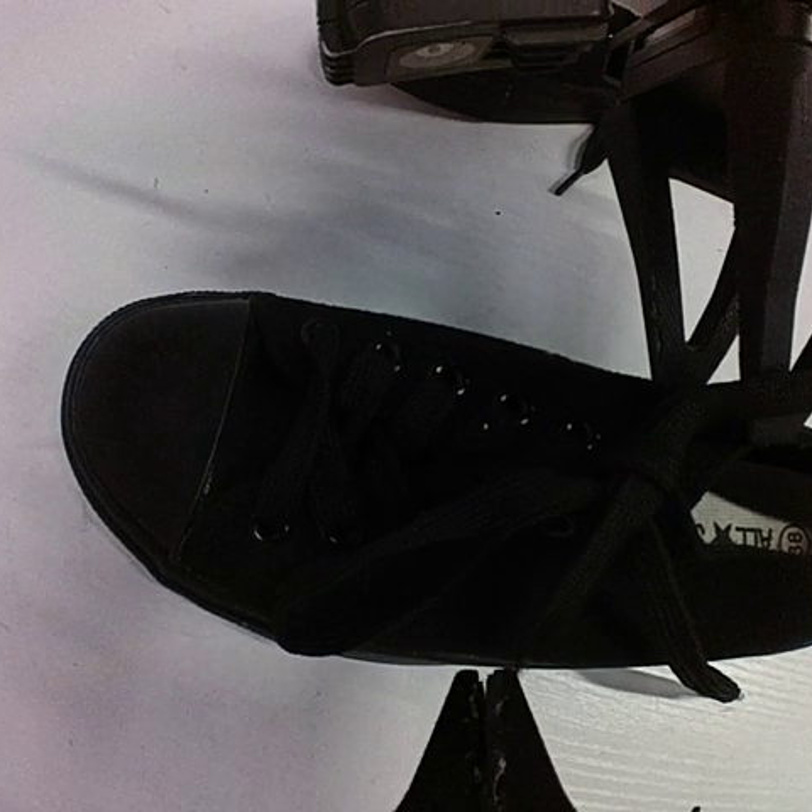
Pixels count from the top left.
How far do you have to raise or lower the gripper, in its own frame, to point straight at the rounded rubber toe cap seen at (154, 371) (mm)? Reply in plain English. The up/down move of the end effector in its own frame that lines it up with the rounded rubber toe cap seen at (154, 371) is 39 millimetres up.
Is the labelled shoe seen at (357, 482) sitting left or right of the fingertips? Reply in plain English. The answer is left.
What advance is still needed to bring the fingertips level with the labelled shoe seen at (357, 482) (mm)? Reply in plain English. Around 41 millimetres to go.
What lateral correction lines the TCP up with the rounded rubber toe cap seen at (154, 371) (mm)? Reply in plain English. 83 millimetres left to line up with the rounded rubber toe cap seen at (154, 371).
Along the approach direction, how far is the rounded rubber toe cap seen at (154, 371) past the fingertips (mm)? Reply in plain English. 52 millimetres or so.
